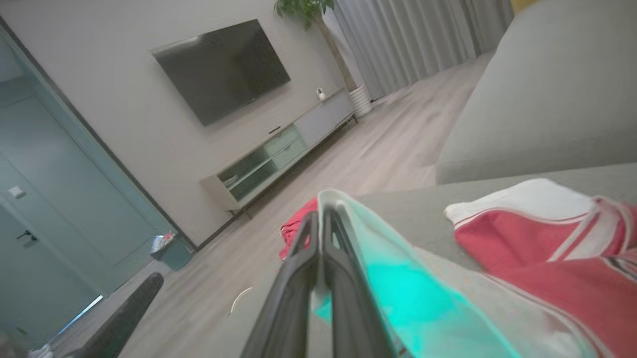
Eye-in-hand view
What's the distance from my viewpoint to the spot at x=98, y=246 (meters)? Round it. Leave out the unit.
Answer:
2.3
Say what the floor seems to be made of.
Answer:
Wood or wood-look planks
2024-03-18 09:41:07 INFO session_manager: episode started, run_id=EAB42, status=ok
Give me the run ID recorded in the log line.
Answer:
The run ID in the log line is EAB42.
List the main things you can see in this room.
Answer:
Television, low cabinet, potted plant, curtains, sofa, door, bin, clothes, gripper
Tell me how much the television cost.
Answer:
Can't tell from the photo
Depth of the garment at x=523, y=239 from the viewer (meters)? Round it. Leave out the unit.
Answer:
0.2
